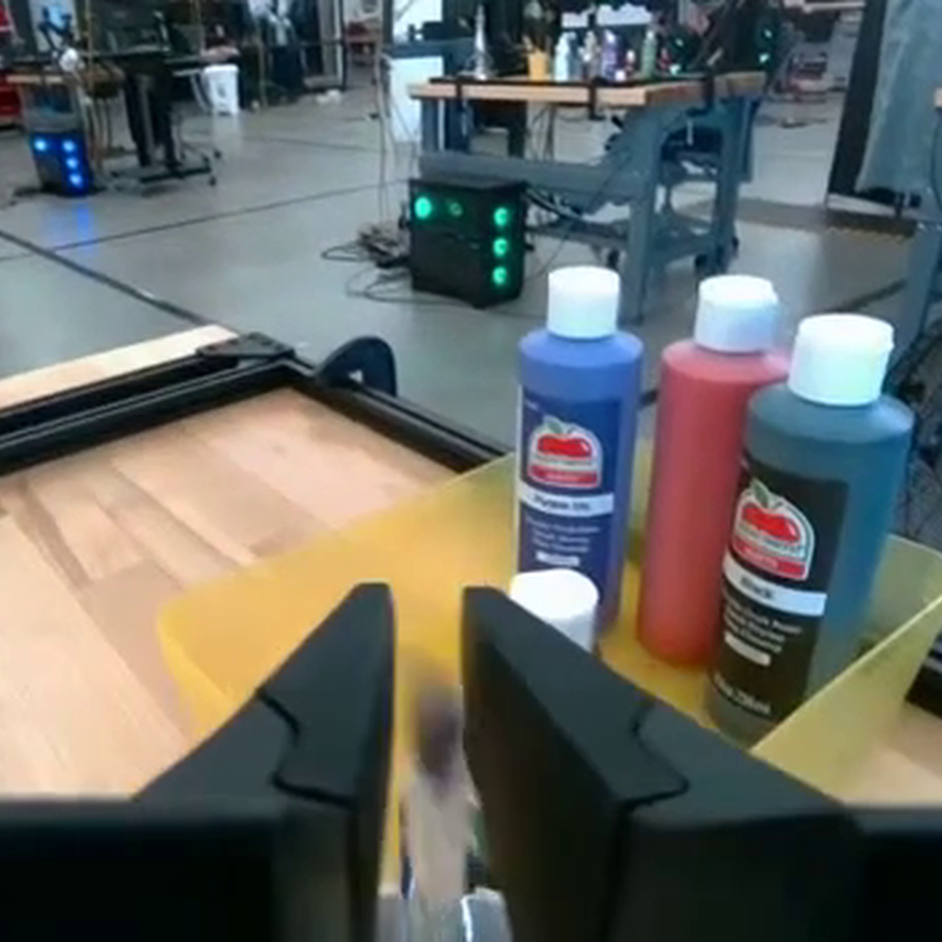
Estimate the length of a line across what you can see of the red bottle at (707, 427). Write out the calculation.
Real size ≈ 16.4 cm
Endpoints: (650, 649), (747, 276)
Size in pixels = √((747 - 650)² + (649 - 276)²) = 385 px
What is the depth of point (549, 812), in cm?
7.3
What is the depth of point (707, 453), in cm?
33.1
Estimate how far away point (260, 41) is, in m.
5.716
